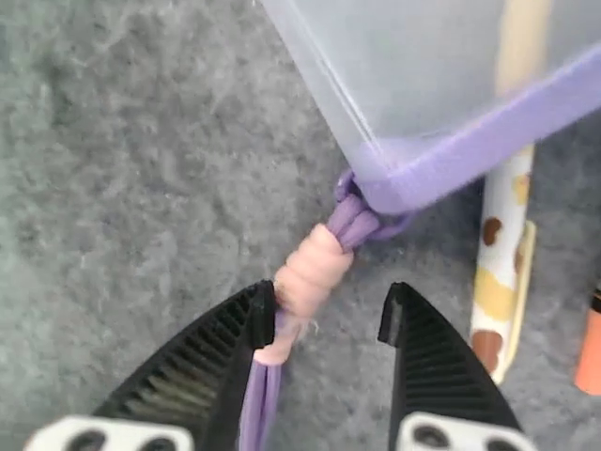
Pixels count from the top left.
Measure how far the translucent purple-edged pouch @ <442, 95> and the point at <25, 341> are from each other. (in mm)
159
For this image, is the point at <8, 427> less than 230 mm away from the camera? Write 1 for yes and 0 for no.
1
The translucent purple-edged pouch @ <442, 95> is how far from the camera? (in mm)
116
